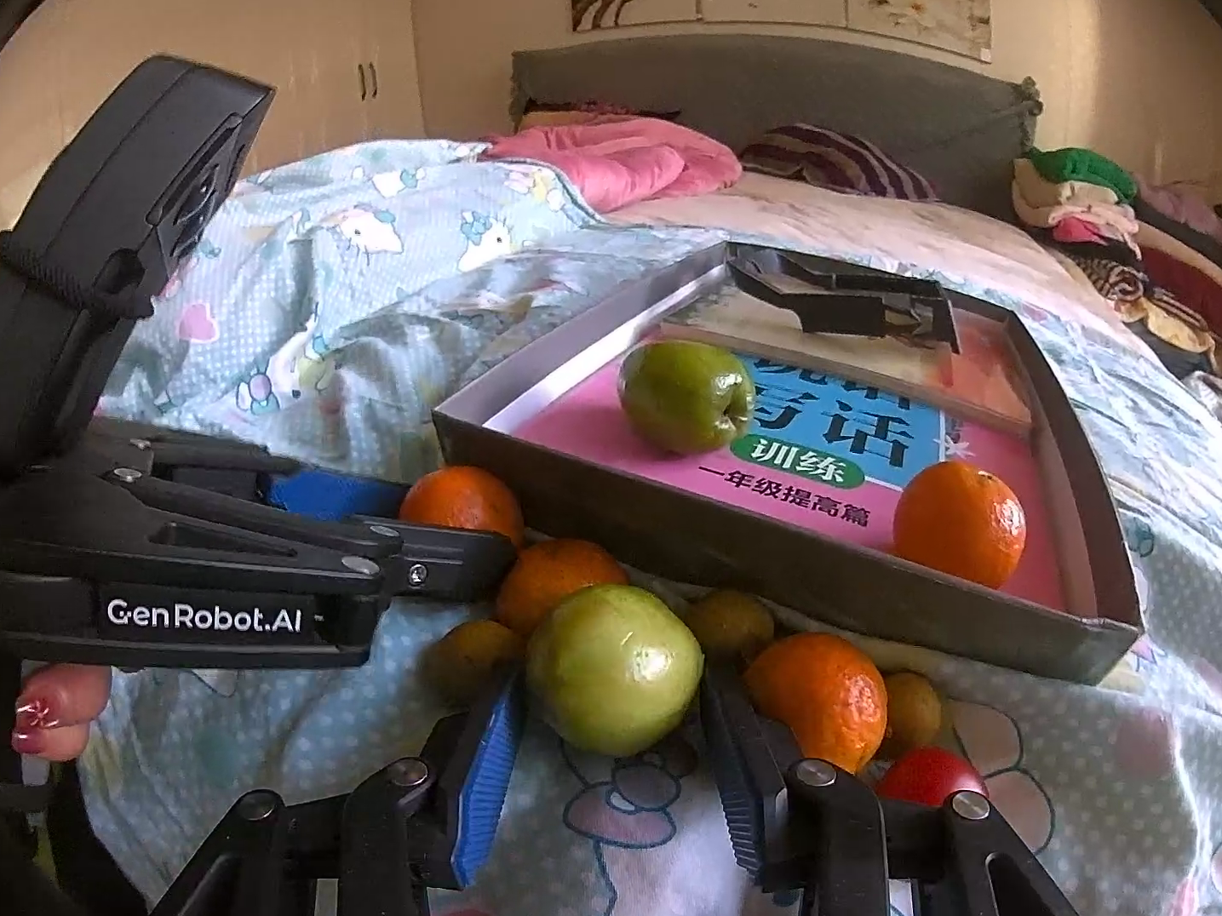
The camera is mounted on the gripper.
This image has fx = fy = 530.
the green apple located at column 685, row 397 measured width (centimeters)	4.8
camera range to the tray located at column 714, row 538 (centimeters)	13.2
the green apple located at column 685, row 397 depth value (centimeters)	17.3
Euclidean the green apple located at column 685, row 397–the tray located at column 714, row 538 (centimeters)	6.3
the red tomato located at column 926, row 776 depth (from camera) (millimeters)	94
